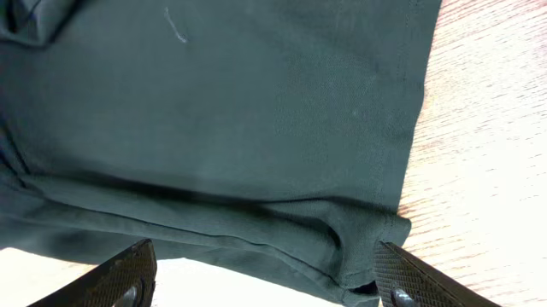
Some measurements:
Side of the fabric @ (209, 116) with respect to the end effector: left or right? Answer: Left, I think.
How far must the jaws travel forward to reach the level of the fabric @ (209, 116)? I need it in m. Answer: Looks like 0.143 m.
